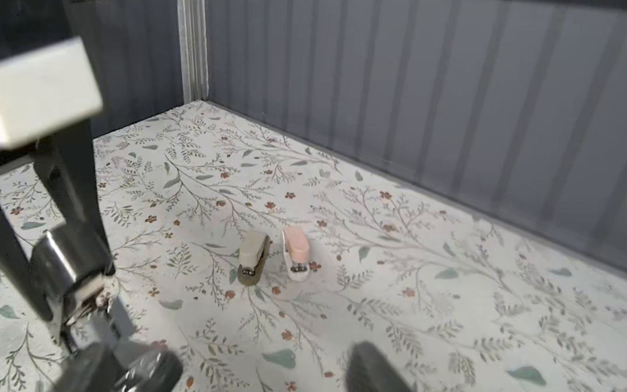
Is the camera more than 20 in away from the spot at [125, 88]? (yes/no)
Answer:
yes
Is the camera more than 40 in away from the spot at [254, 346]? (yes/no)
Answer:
no
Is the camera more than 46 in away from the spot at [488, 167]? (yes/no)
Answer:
no
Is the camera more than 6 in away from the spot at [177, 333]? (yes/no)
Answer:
yes
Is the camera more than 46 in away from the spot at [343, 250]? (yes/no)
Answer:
no
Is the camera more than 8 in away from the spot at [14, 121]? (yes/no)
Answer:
no
